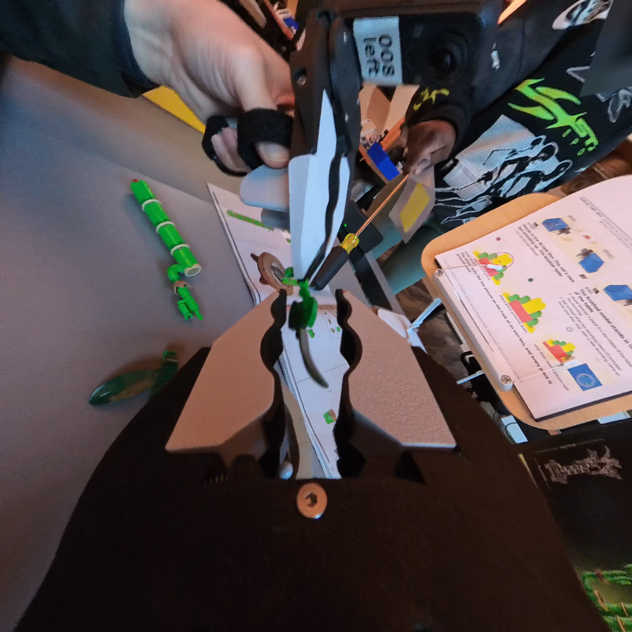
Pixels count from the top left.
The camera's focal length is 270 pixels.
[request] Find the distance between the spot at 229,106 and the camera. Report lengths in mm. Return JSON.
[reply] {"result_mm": 186}
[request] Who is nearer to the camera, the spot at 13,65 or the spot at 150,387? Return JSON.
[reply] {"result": "spot at 150,387"}
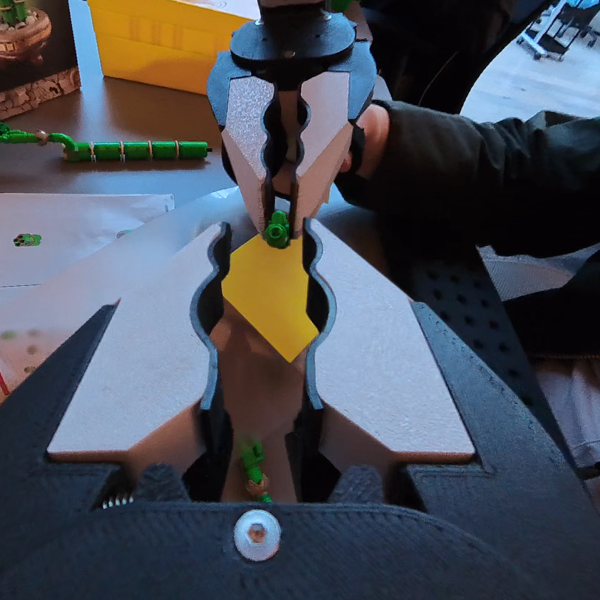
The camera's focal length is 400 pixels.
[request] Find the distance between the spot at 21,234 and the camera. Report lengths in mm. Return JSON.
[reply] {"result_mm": 284}
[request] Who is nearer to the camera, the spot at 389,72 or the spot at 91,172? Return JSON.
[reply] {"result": "spot at 91,172"}
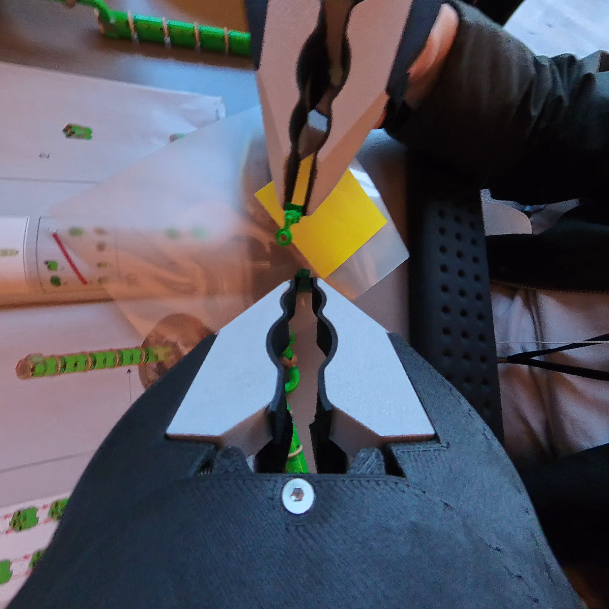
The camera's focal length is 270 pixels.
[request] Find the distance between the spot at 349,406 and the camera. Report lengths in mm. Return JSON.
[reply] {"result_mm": 70}
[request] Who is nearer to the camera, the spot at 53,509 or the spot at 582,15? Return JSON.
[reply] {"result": "spot at 53,509"}
